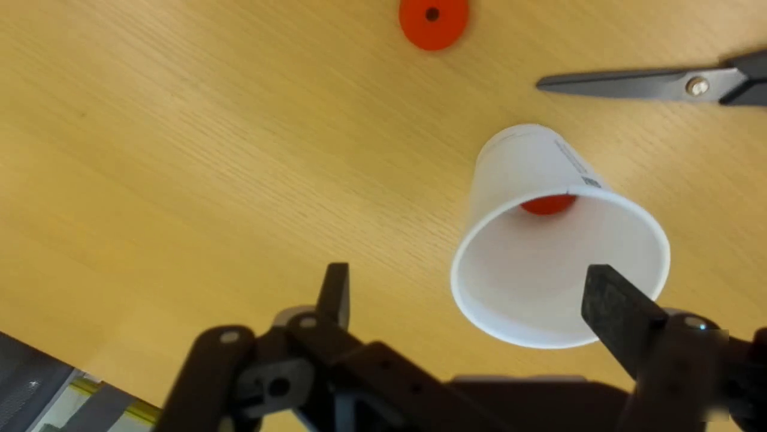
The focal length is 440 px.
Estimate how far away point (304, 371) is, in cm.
11.3
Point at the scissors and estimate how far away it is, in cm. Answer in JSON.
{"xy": [731, 84], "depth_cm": 23.3}
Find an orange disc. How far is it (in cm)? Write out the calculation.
Position in the image: (432, 18)
Edge pixels: (400, 25), (465, 25)
Apparent size = 465 - 400 = 65 px
True size ~ 3.5 cm
Depth = focal length * true size / apparent size = 440 * 3.5 / 65 = 23.7 cm
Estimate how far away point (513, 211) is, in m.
0.294
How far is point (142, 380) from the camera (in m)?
0.462
